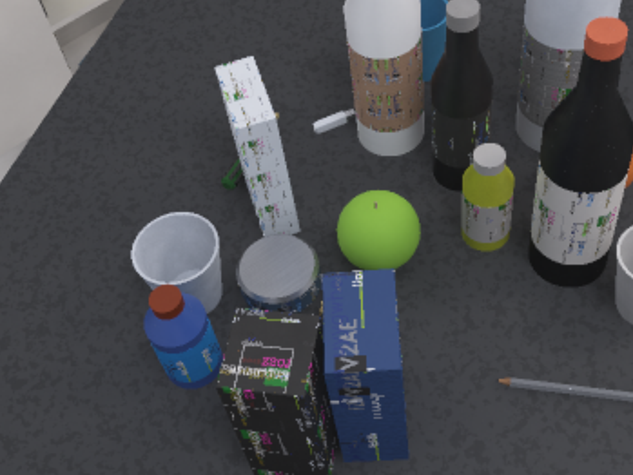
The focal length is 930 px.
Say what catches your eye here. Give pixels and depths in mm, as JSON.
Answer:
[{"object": "bottle", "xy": [486, 198], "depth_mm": 898}, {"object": "box", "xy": [258, 145], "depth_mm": 885}]

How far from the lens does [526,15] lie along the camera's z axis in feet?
3.011

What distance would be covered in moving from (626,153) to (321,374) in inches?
12.26

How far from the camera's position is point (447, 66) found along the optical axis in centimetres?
89.1

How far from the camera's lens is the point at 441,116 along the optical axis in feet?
3.063

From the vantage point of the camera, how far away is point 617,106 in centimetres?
76.0

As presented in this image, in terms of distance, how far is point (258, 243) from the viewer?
962 millimetres

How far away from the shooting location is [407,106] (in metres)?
0.997

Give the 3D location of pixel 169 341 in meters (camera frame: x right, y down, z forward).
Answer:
(-0.133, 0.095, 0.842)

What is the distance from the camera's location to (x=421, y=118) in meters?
1.039

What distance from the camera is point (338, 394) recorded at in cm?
74.0

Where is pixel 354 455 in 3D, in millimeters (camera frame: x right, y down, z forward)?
(34, 195, 840)
